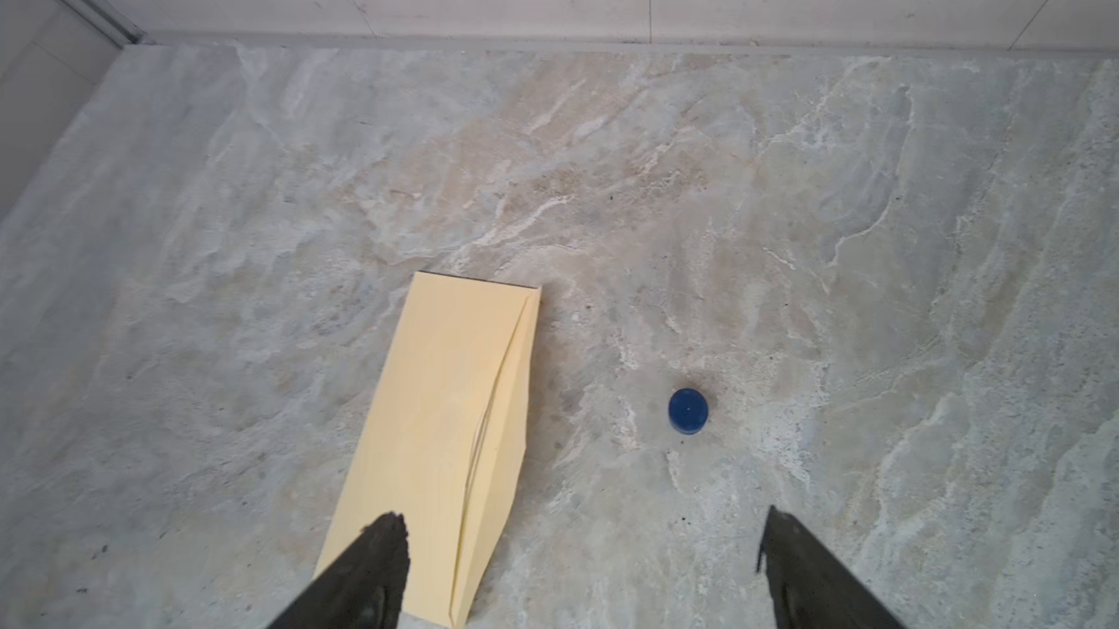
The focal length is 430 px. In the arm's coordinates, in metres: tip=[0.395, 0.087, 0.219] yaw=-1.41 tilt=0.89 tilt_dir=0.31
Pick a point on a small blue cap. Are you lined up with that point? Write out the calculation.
Small blue cap: at (689, 408)
Going straight down, the gripper lands at: (636, 509)
Gap right in the image: about 0.038 m
Gap up in the image: about 0.055 m
Image right, in the arm's axes = (cos(yaw), sin(yaw)) = (cos(-1.41), sin(-1.41)) = (0.160, -0.987)
Image up, in the arm's axes = (-sin(yaw), cos(yaw)) = (0.987, 0.160)
Move = gap right * image right + gap up * image up = 0.038 * (0.160, -0.987) + 0.055 * (0.987, 0.160) = (0.060, -0.029) m
Target = tip + move = (0.395, 0.087) + (0.060, -0.029) = (0.455, 0.058) m
Distance to move = sqrt(0.060^2 + (-0.029)^2) = 0.067 m
Lined up (within 0.02 m)? 0.067 >= 0.02, so no
